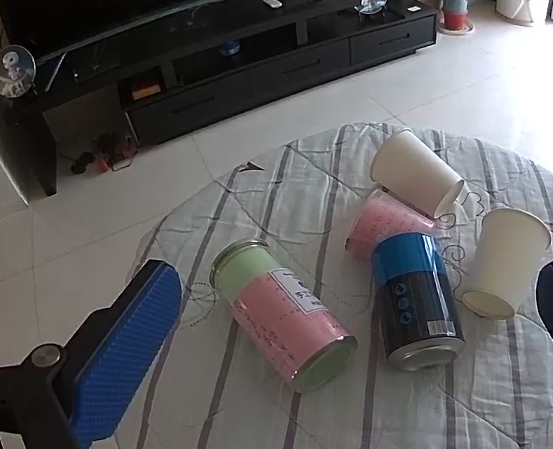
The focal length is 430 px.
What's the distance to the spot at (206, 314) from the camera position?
42.5 centimetres
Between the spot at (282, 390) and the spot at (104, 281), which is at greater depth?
the spot at (104, 281)
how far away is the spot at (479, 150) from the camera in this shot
51.3 centimetres
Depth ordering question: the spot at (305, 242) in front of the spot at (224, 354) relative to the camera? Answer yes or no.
no
